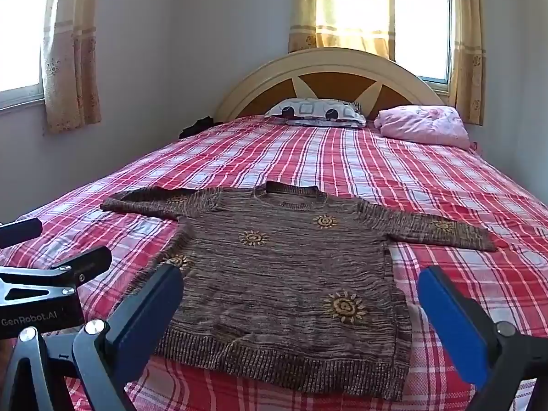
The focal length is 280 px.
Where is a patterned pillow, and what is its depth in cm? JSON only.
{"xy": [308, 112], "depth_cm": 174.1}
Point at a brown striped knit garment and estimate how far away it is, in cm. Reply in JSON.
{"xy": [292, 299], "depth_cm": 37.3}
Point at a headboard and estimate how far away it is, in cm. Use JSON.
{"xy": [325, 73], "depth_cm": 195.1}
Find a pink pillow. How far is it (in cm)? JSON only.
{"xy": [427, 125], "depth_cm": 152.8}
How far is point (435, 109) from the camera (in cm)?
164.1
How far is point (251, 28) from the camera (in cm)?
198.1
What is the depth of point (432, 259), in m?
0.446
